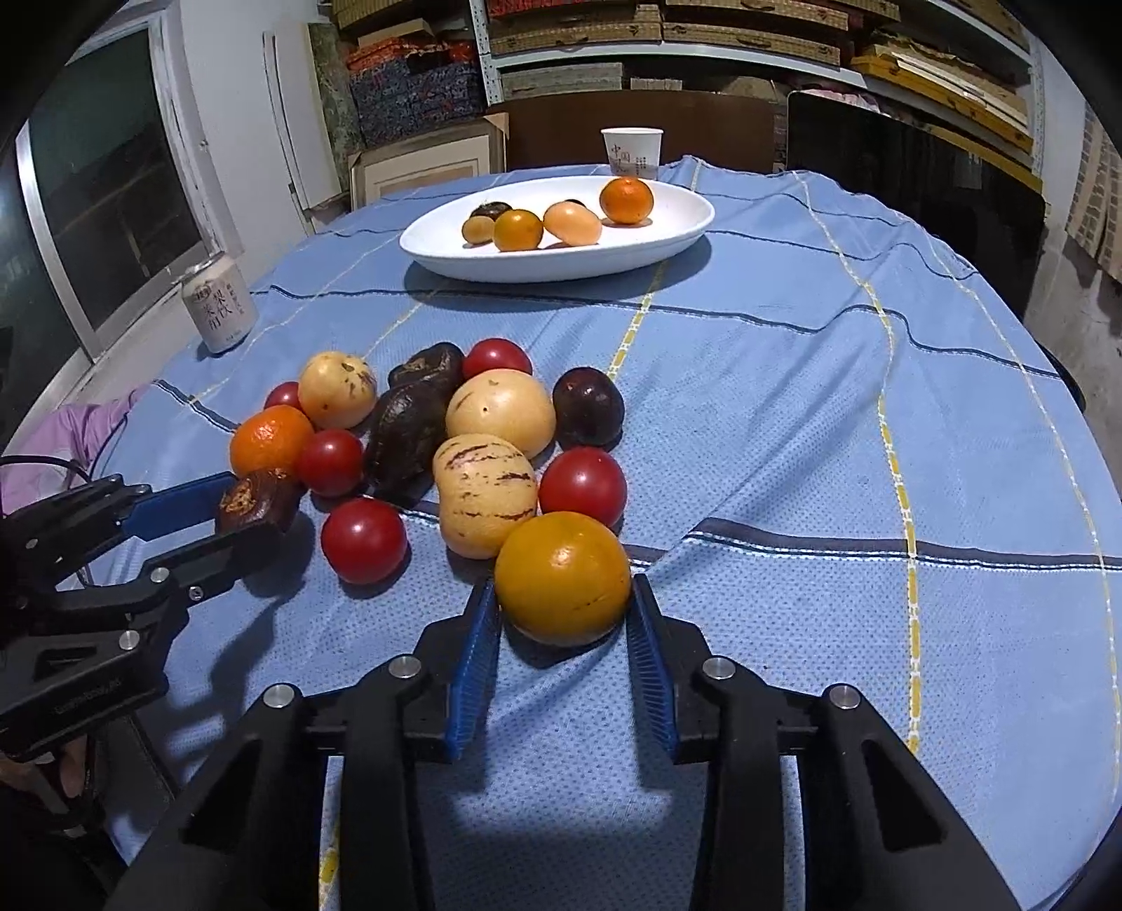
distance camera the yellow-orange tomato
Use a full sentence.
The camera depth at the yellow-orange tomato is 10.4 cm.

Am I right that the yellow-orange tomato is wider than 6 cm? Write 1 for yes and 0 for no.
0

